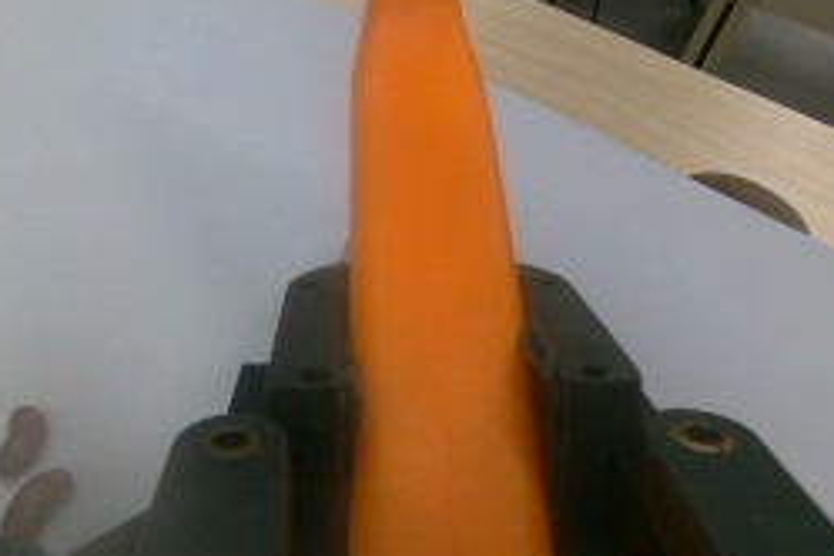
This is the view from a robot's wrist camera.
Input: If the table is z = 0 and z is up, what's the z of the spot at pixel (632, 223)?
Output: 0.000 meters
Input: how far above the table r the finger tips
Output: 0.056 meters
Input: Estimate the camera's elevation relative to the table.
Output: 0.147 meters
